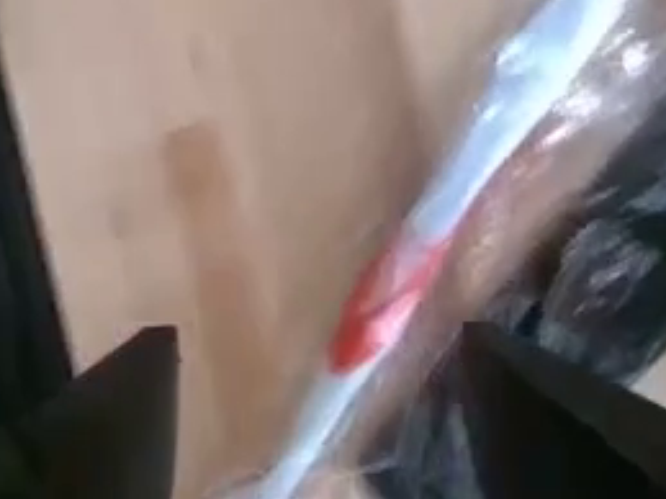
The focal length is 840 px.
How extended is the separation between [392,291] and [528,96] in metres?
0.05

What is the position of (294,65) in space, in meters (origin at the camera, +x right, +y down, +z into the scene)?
(-0.009, -0.040, 0.178)

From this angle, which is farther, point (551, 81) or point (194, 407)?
point (194, 407)

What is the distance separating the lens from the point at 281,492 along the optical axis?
195mm

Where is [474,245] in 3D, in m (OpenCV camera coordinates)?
(0.028, -0.001, 0.174)

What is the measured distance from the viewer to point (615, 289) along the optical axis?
162 millimetres

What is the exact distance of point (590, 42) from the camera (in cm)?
15.7

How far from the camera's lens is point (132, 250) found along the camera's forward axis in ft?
0.65

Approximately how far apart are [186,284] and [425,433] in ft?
0.21

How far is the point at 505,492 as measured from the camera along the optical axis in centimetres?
9.4

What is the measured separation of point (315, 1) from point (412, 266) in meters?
0.06

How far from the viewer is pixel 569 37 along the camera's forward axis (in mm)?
156

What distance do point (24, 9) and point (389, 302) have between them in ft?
0.37

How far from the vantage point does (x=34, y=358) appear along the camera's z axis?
0.21 m

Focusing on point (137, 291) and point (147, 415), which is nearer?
point (147, 415)

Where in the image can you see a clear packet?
[574,186]

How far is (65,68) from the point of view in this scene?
0.634 ft
